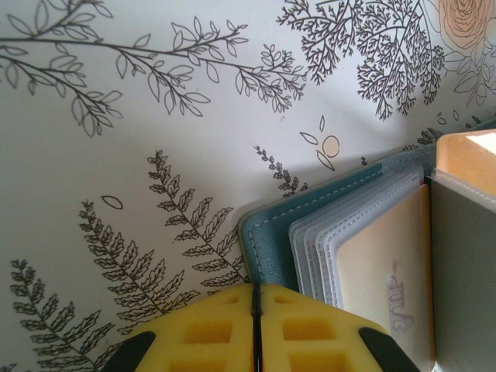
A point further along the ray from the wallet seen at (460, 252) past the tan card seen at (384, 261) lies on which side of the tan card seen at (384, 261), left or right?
Left
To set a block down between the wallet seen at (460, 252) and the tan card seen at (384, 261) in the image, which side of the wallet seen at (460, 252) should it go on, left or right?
Left
